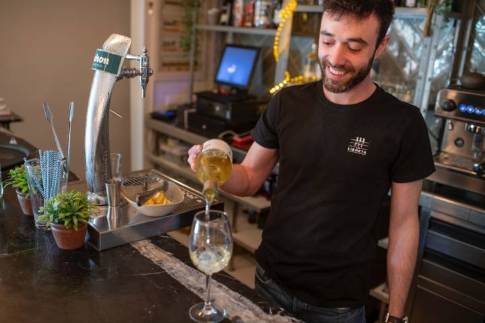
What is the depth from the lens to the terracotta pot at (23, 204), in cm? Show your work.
Edges: (20, 191), (27, 215)
Real size across the line of sight ≈ 8.4 cm
Apparent size = sqrt((27 - 20)^2 + (215 - 191)^2) = 25 px
Focal length ≈ 470 px
Depth = focal length * real size / apparent size = 470 * 8.4 / 25 = 157.9 cm
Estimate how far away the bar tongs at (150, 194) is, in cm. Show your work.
Edges: (136, 202), (168, 183)
Real size across the line of sight ≈ 12.1 cm
Apparent size = sqrt((168 - 136)^2 + (202 - 183)^2) = 37 px
Depth = focal length * real size / apparent size = 470 * 12.1 / 37 = 153.7 cm
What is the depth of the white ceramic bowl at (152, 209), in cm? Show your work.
Edges: (126, 201), (184, 193)
Real size across the line of sight ≈ 19.2 cm
Apparent size = sqrt((184 - 126)^2 + (201 - 193)^2) = 59 px
Depth = focal length * real size / apparent size = 470 * 19.2 / 59 = 152.9 cm
